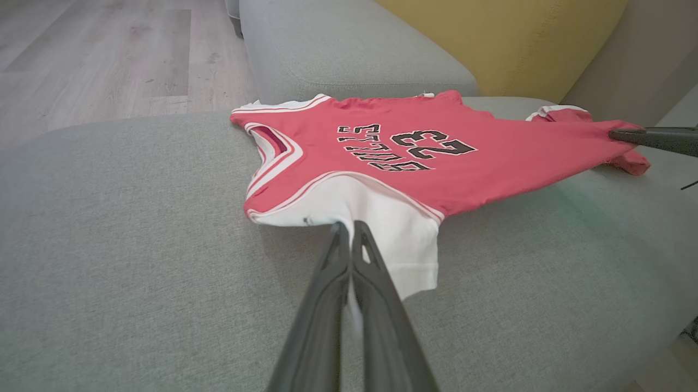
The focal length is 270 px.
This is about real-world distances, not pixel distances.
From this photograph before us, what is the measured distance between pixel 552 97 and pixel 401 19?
1.971ft

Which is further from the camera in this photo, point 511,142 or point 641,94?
point 641,94

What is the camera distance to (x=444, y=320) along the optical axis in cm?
22.8

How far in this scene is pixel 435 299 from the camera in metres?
0.237

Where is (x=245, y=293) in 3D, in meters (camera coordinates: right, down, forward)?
(-0.083, 0.069, 0.213)

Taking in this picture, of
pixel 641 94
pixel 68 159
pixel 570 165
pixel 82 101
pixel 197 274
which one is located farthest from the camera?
pixel 82 101

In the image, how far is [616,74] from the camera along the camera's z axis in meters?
0.724

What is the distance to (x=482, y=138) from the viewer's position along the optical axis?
1.152 feet

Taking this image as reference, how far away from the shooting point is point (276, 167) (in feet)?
0.842

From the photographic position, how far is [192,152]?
31.4 cm

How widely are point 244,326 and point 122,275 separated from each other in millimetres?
110

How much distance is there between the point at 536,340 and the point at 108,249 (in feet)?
1.267

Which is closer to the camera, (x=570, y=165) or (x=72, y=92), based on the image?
(x=570, y=165)

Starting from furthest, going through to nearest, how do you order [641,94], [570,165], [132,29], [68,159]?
[132,29]
[641,94]
[68,159]
[570,165]

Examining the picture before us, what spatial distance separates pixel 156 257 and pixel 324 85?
487 mm

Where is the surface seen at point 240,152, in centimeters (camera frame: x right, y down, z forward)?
(-13.1, -6.7, 32.1)

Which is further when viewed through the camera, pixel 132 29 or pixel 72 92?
pixel 132 29

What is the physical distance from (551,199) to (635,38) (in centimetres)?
75.5

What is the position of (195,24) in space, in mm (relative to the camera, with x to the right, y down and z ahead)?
(-925, -1107, 1562)

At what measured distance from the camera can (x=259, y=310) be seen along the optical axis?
20.7 centimetres

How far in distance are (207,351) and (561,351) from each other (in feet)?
0.987

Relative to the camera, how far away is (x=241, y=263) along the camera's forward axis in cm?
22.7

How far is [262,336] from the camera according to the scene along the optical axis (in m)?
0.196
